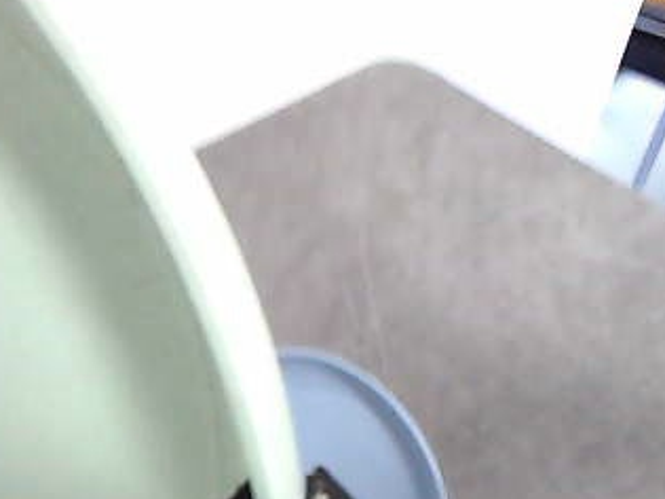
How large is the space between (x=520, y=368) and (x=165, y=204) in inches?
29.40

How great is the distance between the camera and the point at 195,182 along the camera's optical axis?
0.10 metres

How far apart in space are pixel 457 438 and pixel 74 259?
62.9cm

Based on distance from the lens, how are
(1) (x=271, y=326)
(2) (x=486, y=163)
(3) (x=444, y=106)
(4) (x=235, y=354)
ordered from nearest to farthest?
(4) (x=235, y=354)
(1) (x=271, y=326)
(2) (x=486, y=163)
(3) (x=444, y=106)

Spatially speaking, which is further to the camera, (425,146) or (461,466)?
(425,146)

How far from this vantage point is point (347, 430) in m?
0.56

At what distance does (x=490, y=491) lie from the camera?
28.29 inches

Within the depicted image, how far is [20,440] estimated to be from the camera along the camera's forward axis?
6.97 inches

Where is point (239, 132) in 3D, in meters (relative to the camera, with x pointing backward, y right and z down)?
(-1.006, -0.097, -0.122)

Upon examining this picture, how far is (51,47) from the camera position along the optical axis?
0.09 meters

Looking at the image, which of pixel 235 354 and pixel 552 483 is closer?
pixel 235 354

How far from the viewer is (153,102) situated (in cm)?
9.5

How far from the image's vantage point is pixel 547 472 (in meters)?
0.74

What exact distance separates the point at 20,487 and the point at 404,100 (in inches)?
36.90

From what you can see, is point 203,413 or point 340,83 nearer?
point 203,413

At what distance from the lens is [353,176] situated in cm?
97.4

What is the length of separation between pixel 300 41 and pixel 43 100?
858mm

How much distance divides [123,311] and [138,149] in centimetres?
6.5

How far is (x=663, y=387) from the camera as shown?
81.6 centimetres

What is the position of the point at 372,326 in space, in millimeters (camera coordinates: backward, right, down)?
(-828, 35, 67)

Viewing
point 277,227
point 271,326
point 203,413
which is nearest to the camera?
point 203,413

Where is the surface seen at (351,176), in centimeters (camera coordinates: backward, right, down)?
(-97.4, 1.9, -7.3)

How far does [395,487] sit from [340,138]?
0.54 metres
